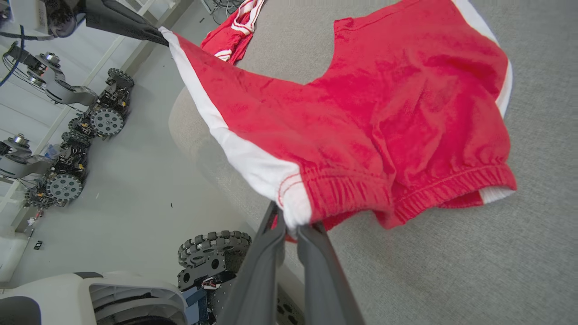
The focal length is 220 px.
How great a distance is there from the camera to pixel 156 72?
188.6 centimetres

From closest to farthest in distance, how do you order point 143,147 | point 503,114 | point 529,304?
point 529,304, point 503,114, point 143,147

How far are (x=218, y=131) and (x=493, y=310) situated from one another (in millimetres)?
226

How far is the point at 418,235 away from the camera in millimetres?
184

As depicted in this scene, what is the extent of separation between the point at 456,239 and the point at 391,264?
0.054 metres

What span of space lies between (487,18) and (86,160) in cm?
250.4

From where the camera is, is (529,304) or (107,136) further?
(107,136)

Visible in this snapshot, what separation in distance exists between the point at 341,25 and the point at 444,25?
0.123 metres

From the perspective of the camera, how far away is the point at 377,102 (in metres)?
0.218

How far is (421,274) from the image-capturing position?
0.578 feet

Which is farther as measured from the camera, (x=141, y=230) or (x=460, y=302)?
(x=141, y=230)

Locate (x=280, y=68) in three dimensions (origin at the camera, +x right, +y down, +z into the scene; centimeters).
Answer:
(-1.3, -15.1, 36.3)

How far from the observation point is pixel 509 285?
0.147 metres

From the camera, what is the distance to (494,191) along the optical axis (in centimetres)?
16.4

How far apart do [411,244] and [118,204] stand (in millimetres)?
1644

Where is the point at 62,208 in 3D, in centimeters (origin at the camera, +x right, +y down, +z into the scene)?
(-180.5, 38.1, 171.3)

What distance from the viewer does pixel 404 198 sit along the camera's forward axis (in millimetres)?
169

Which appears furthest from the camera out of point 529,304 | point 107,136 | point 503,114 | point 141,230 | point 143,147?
point 107,136

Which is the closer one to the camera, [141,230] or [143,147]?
[141,230]

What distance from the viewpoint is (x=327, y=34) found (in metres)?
0.345

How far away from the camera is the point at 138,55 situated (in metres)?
2.011

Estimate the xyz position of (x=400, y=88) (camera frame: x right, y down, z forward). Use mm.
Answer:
(106, -69, 210)

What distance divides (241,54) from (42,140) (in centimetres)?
236.4
